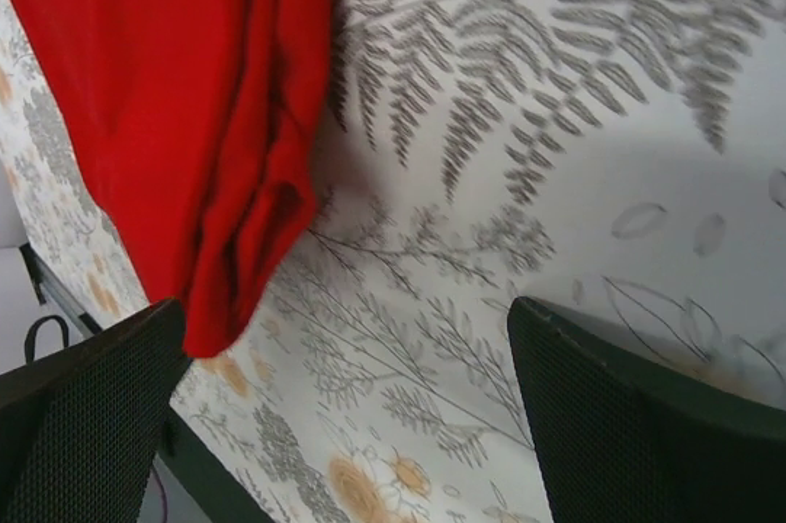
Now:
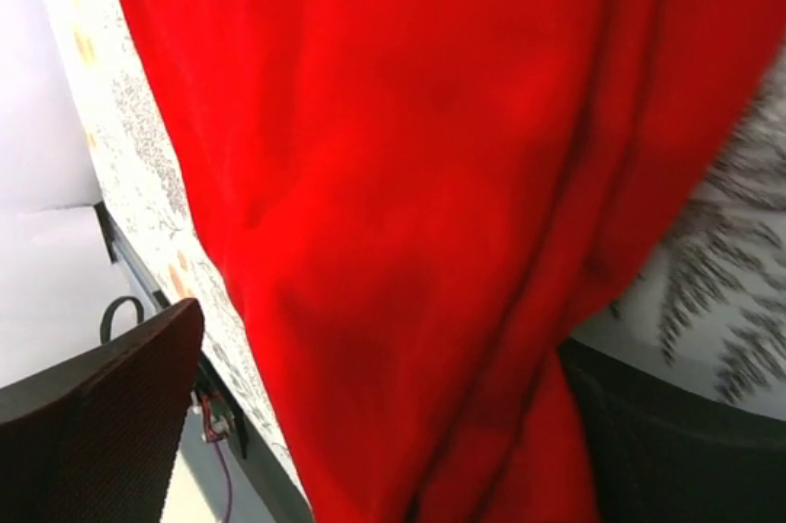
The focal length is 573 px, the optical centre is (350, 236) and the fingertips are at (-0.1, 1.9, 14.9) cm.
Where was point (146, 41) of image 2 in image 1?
[27, 13]
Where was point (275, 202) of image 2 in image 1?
[127, 110]
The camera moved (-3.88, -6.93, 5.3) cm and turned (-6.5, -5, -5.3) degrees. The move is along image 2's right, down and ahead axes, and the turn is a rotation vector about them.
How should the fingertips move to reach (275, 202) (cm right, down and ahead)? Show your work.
Match in image 1: (127, 110)
Lens distortion: small
Without the rotation = (127, 110) rotated by (6.5, 5, 5.3) degrees = (192, 26)
Shift in y = 26 - 202 = -176 px
Pixels from centre = 26 - 236 = -210 px
Depth = (focal length × move down - pixels from centre × move ahead) / shift = (573 × (-6.93) - (-210) × 5.3) / (-176) = (-3970.89 - (-1113)) / (-176) = -2857.89 / (-176) = 16.2 cm
Right of the camera = (x - centre x) × depth / focal length = (275 - 350) × 16.2 / 573 = -2.1 cm
Down from the camera = (y - centre y) × depth / focal length = (202 - 236) × 16.2 / 573 = -1.0 cm
Offset = (right, down, depth) - fingertips = (-2.1, -1.0, 16.2) - (-0.1, 1.9, 14.9) = (-2.0, -2.9, 1.3) cm
Between the fingers? no
